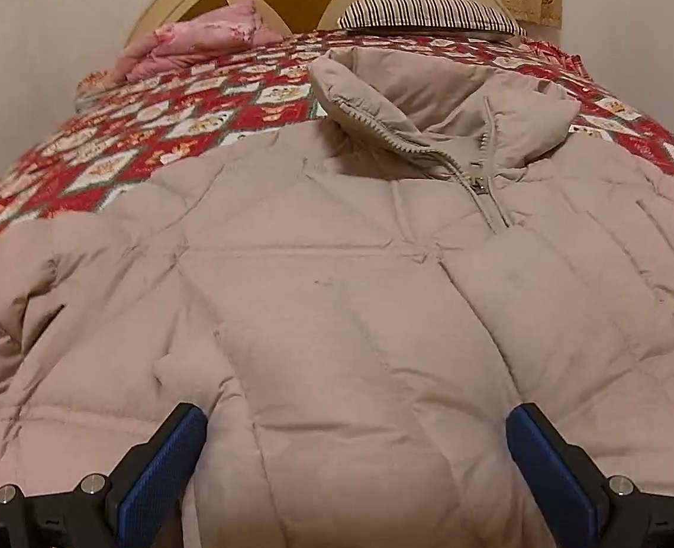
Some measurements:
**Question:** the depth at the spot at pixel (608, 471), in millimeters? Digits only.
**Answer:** 69

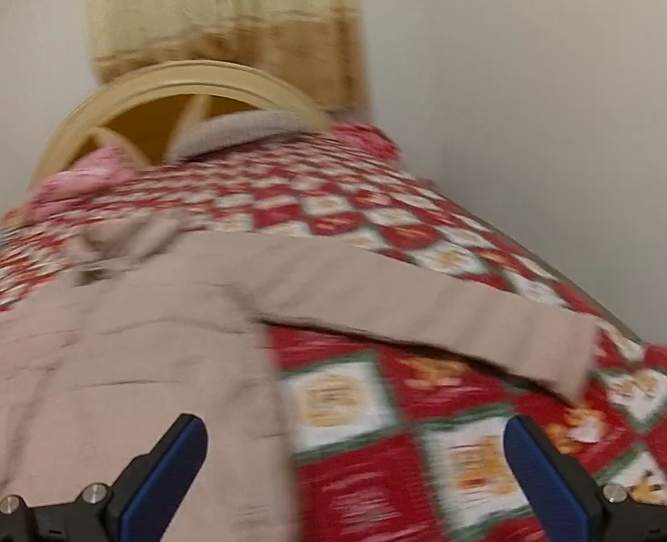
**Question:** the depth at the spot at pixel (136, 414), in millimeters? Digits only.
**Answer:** 204

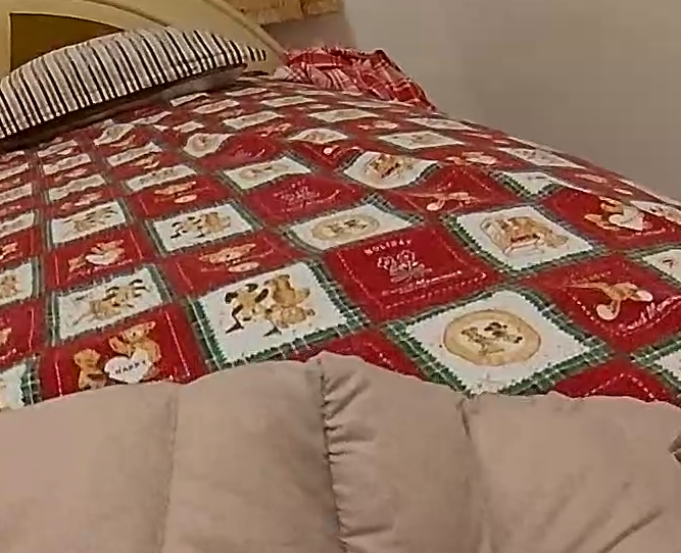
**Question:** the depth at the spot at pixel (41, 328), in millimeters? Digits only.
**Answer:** 400

